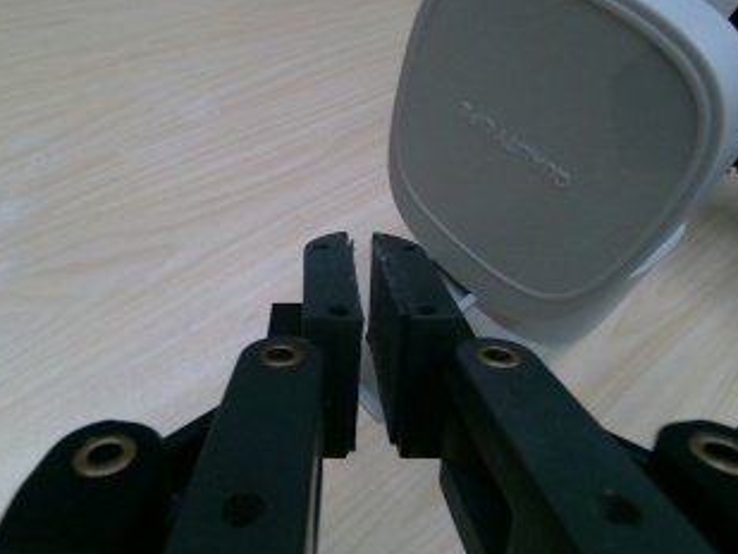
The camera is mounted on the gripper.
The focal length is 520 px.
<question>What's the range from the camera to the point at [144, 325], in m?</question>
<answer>I'd say 0.232 metres.</answer>
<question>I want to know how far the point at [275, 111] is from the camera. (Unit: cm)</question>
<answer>Approximately 35.4 centimetres.</answer>
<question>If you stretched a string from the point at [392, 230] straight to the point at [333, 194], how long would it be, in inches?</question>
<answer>About 1.7 inches apart.</answer>
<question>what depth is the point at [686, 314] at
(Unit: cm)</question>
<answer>30.7 centimetres from the camera.</answer>
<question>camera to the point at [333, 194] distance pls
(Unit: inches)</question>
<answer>The camera is 12.3 inches from the point at [333, 194].</answer>
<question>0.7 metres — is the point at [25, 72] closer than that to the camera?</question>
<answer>yes</answer>
